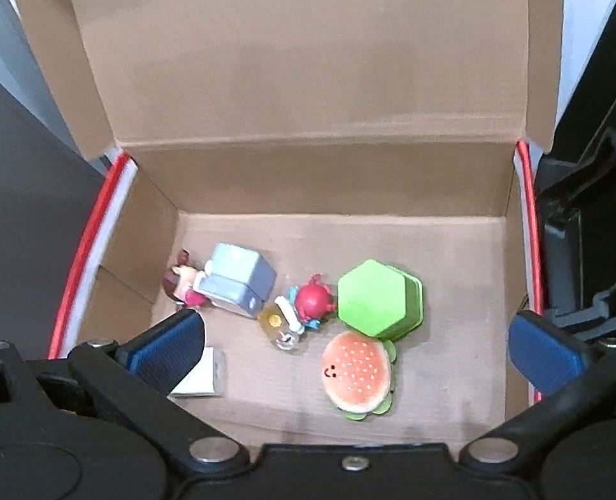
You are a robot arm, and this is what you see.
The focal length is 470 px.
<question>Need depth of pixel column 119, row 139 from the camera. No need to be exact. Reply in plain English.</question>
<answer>In camera coordinates, pixel column 119, row 139 has a depth of 35 cm.</answer>
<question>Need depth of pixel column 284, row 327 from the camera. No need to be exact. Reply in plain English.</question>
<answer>In camera coordinates, pixel column 284, row 327 has a depth of 34 cm.</answer>
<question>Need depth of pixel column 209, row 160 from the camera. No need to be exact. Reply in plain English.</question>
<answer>In camera coordinates, pixel column 209, row 160 has a depth of 35 cm.</answer>
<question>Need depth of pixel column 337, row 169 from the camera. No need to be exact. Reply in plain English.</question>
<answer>In camera coordinates, pixel column 337, row 169 has a depth of 33 cm.</answer>
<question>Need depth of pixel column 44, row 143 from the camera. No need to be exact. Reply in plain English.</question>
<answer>In camera coordinates, pixel column 44, row 143 has a depth of 34 cm.</answer>
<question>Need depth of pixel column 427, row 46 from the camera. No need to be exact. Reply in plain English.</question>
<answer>In camera coordinates, pixel column 427, row 46 has a depth of 25 cm.</answer>
